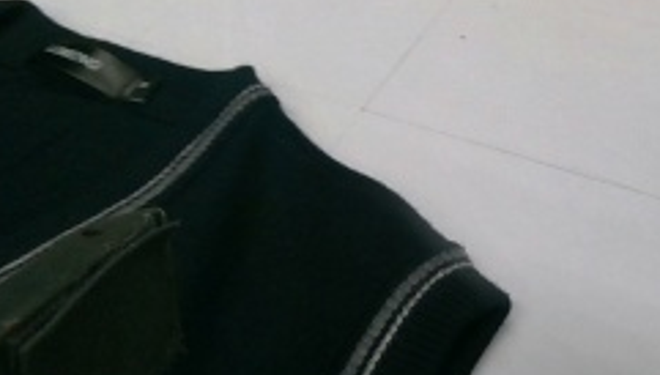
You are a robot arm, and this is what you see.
Relative to the camera, pixel <606, 146> sits at a depth of 20.5 centimeters.
Taking depth into account, pixel <636, 296> and pixel <47, 209> are 18.9 centimeters apart.
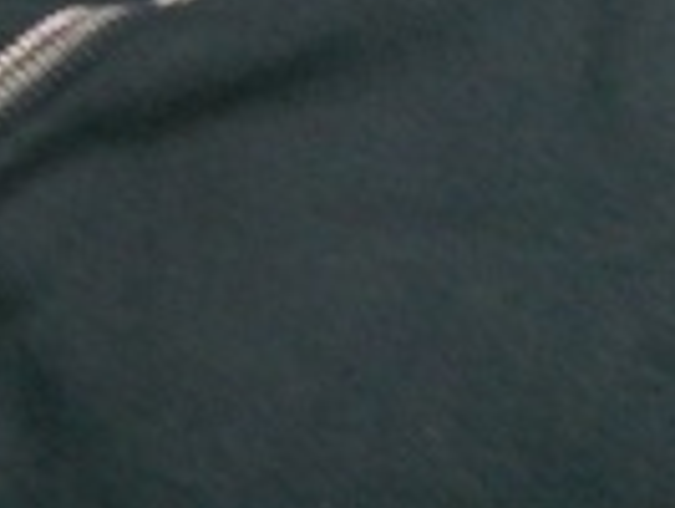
Relative to the camera, pixel <205, 363> sits at a depth of 17.6 centimeters.
Taking depth into account, pixel <489, 190> and pixel <22, 119> are 8.7 centimeters apart.
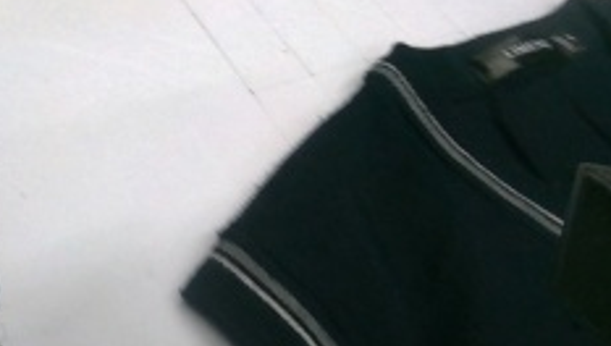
Relative to the camera, pixel <449, 124> sits at a depth of 23.7 centimeters.
Taking depth into account, pixel <302, 305> and pixel <533, 148> are 12.8 centimeters apart.
